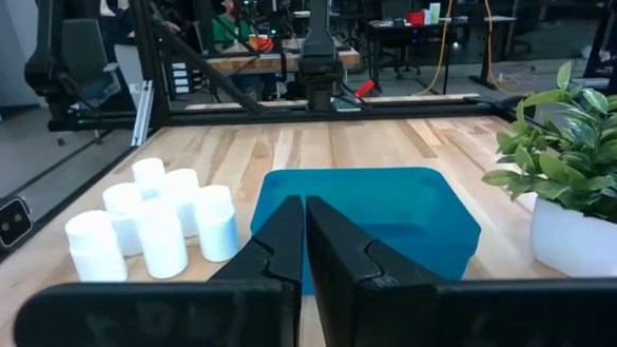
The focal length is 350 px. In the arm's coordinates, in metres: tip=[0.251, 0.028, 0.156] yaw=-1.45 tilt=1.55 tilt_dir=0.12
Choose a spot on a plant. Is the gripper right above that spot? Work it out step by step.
Plant: at (570, 157)
Going straight down, the gripper lands: below the image
Gap right in the image ≈ 0.221 m
Gap up in the image ≈ 0.163 m
Image right, in the arm's axes = (cos(yaw), sin(yaw)) = (cos(-1.45), sin(-1.45)) = (0.121, -0.993)
Image up, in the arm's axes = (-sin(yaw), cos(yaw)) = (0.993, 0.121)
Move = gap right · image right + gap up · image up = 0.221 · (0.121, -0.993) + 0.163 · (0.993, 0.121) = (0.189, -0.200) m
Target = tip + move = (0.251, 0.028) + (0.189, -0.200) = (0.440, -0.172) m
Length of the move = √(0.189² + (-0.200)²) = 0.275 m
Lined up (within 0.02 m)? 0.275 ≥ 0.02, so no
